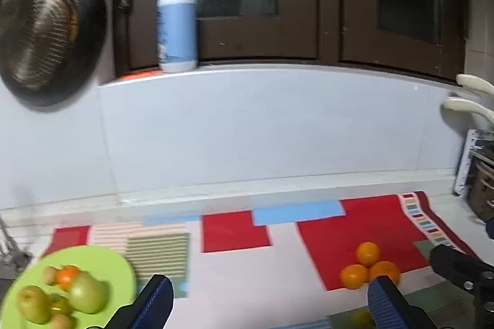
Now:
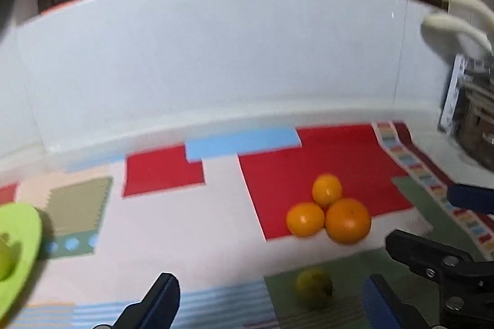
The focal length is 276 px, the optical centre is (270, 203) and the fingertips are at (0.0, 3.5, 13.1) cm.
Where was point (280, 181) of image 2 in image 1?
[331, 244]
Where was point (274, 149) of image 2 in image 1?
[324, 218]
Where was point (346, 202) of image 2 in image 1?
[383, 263]
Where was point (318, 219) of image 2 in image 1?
[363, 276]
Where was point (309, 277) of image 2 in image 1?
[359, 316]
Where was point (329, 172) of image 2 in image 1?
[369, 240]
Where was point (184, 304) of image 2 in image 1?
out of view
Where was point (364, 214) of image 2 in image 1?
[396, 272]
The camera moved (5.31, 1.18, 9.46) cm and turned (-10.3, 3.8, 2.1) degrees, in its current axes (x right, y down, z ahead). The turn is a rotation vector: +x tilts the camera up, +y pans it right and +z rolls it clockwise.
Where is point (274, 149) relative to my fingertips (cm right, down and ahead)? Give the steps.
In image 1: (324, 218)
Lens distortion: small
With the camera's turn undone = (324, 218) rotated by (10.3, -3.8, -2.1) degrees = (305, 167)
Parallax in x = 305 − 274 = 31 px
Pixels from centre = 305 − 270 = 35 px
Depth = (focal length × move right − pixels from centre × move ahead) ÷ parallax = (276 × 5.31 − 35 × 9.46) ÷ 31 = (1465.56 − 331.1) ÷ 31 = 1134.46 ÷ 31 = 36.6 cm
Right of the camera ≈ 0.5 cm
Down from the camera ≈ -7.4 cm
Offset = (right, down, depth) − fingertips = (0.5, -7.4, 36.6) − (0.0, 3.5, 13.1) = (0.5, -10.9, 23.5) cm
Would closing now pinch that exact spot? no
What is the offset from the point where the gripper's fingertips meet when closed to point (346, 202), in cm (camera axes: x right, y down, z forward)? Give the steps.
In image 1: (383, 263)
Lens distortion: too large to triangulate
Depth by eye ≈ 24.3 cm
Right of the camera = (x − centre x) × depth ÷ focal length = (346 − 270) × 24.3 ÷ 276 = 6.7 cm
Down from the camera = (y − centre y) × depth ÷ focal length = (202 − 203) × 24.3 ÷ 276 = -0.1 cm
Offset = (right, down, depth) − fingertips = (6.7, -0.1, 24.3) − (0.0, 3.5, 13.1) = (6.7, -3.6, 11.2) cm
Would closing now pinch that exact spot? no
